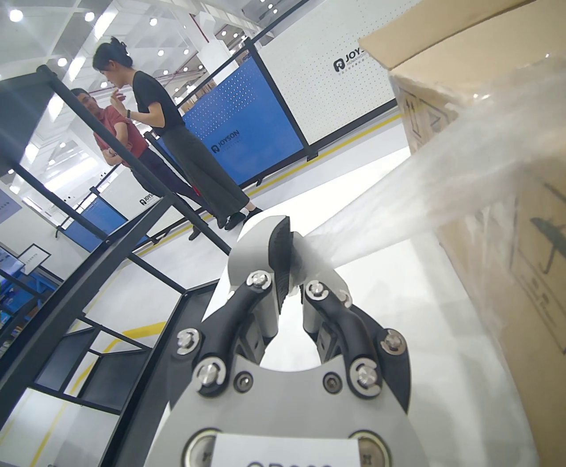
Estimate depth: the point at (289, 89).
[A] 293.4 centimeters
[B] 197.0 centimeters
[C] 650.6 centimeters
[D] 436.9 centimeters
B
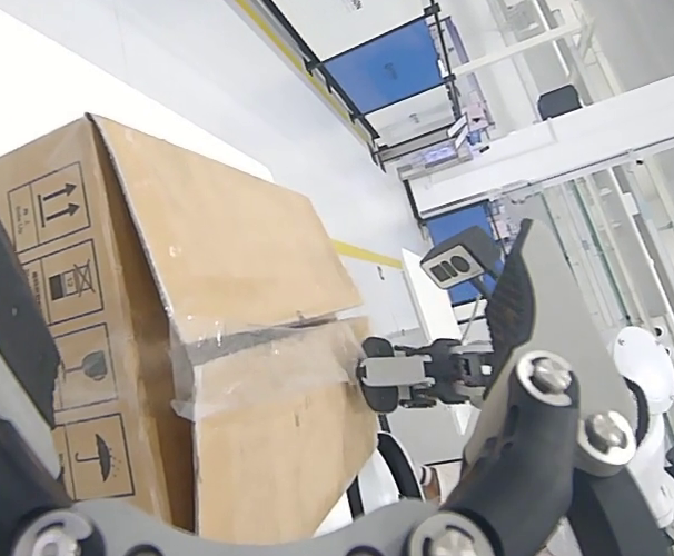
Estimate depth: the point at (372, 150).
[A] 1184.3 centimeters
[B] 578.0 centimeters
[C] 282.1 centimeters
B
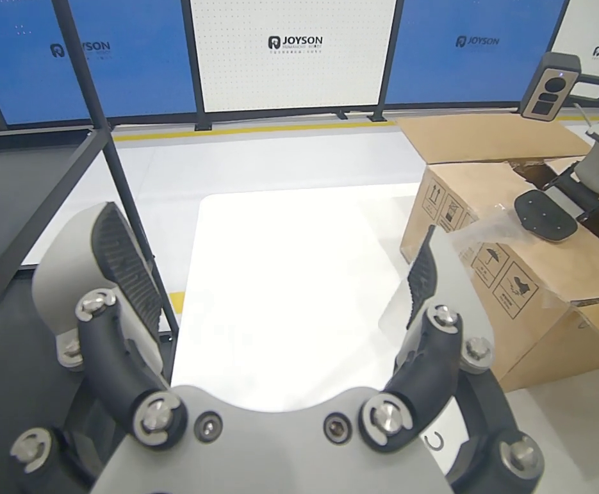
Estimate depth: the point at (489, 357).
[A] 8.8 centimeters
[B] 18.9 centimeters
A
